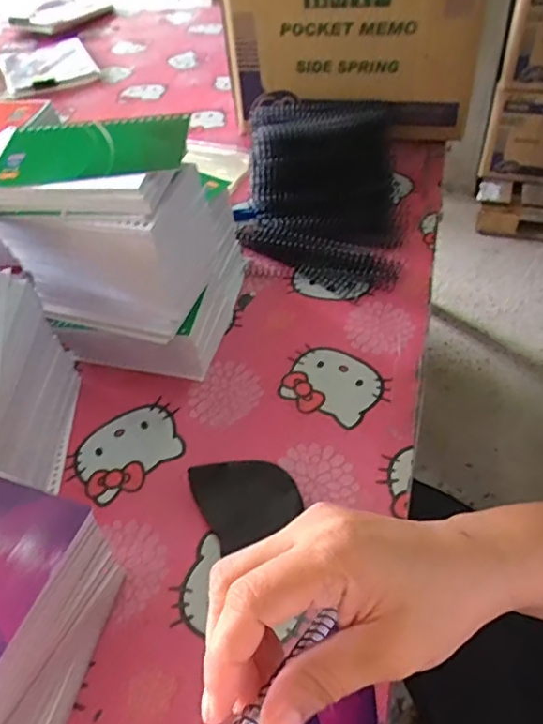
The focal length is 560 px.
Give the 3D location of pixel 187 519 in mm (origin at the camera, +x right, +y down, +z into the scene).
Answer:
(-60, 111, 396)

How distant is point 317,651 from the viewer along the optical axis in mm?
204

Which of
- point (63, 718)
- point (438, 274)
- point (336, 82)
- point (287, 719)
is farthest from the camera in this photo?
point (438, 274)

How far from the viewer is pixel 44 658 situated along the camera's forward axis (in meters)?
0.296

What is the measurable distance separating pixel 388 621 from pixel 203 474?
0.219 meters

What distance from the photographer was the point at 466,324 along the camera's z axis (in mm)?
1695

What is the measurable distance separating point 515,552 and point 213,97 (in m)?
0.858

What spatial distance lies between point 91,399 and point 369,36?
1.771 feet

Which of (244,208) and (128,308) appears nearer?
(128,308)

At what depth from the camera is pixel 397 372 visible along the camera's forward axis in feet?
1.567

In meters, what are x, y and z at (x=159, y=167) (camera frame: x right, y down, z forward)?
(-0.071, -0.124, 0.357)

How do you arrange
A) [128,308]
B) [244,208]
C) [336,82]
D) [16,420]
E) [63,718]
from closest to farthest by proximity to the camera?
1. [63,718]
2. [16,420]
3. [128,308]
4. [244,208]
5. [336,82]

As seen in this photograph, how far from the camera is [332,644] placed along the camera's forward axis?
0.203 m

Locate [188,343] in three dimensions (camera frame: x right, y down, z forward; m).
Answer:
(-0.067, -0.015, 0.453)

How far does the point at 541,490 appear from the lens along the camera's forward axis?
128.5cm

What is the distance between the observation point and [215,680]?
0.187 m

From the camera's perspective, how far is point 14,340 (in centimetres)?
38.3

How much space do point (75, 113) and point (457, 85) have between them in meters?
0.589

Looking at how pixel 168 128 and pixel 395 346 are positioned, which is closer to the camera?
pixel 168 128

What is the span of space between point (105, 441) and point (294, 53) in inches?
21.92

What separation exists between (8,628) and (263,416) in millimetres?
242

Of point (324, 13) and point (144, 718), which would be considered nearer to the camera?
point (144, 718)

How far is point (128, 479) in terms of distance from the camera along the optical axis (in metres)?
0.422
